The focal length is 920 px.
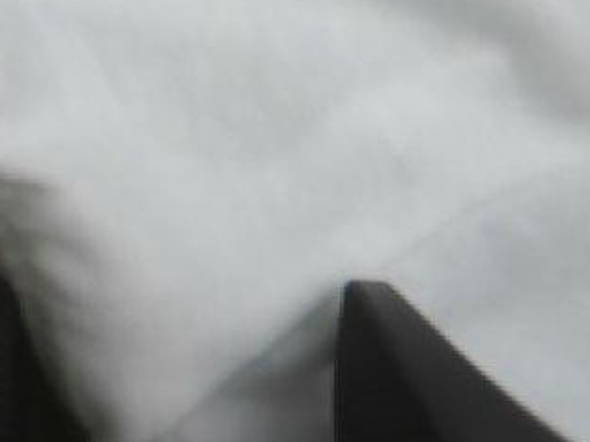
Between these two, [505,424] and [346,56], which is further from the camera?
[346,56]

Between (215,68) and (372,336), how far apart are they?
0.145 feet

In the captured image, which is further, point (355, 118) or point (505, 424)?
point (355, 118)

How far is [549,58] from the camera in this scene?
148mm

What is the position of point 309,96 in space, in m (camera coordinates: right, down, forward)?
(0.002, -0.018, 0.134)

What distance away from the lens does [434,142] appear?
0.14m

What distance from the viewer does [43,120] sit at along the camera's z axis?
0.11 meters

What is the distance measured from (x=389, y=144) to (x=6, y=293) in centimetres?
6.2

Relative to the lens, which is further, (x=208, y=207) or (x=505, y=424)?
(x=208, y=207)

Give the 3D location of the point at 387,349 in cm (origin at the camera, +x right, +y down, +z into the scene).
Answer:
(0.9, 1.3, 10.1)

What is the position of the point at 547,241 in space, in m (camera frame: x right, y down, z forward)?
(0.039, 0.003, 0.153)

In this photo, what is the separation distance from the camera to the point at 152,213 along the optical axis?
0.394ft

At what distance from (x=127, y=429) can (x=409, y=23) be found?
72 mm

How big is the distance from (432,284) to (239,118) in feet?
0.13

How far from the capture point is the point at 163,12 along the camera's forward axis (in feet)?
0.40

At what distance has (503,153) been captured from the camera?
15.0cm

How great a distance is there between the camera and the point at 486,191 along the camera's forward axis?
14.8cm

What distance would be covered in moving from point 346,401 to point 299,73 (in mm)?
46

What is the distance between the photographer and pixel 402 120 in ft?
0.47

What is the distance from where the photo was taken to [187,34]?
0.12 metres

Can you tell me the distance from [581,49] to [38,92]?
0.279 ft
